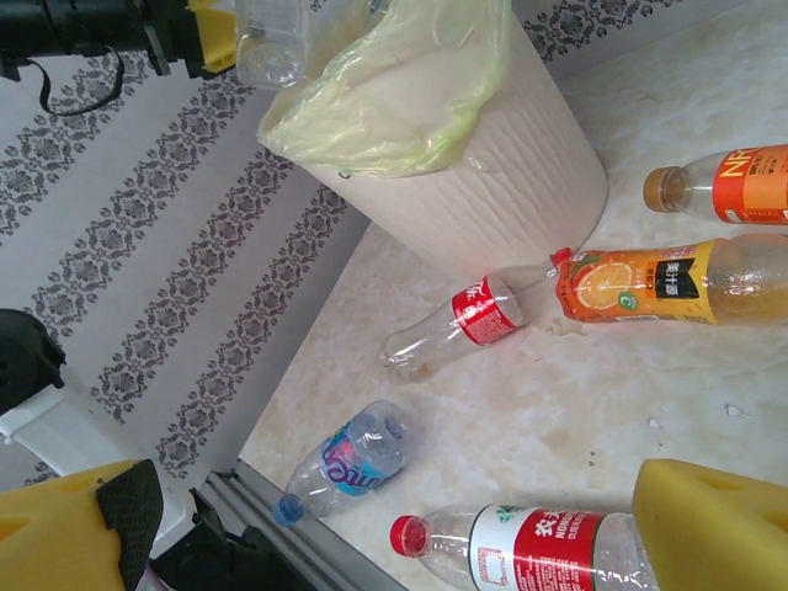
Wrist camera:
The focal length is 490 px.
[request] Does nudging the orange-label bottle seen at column 613, row 286 on its right side, as the camera sees it, move it farther or closer, relative to the gold-labelled bottle seen at column 740, row 185?
[reply] farther
[request] If the image were flipped left-to-right, on which side of the orange-label bottle seen at column 613, row 286 would the gold-labelled bottle seen at column 740, row 185 be, left or right?
[reply] left
[request] Say someone nudges the orange-juice bottle seen at column 715, row 282 straight away from the middle of the picture. Would it slide right or left?
[reply] right
[request] Were the photo reflected across its vertical midline, where would the orange-juice bottle seen at column 715, row 282 end up, left or right?
[reply] left
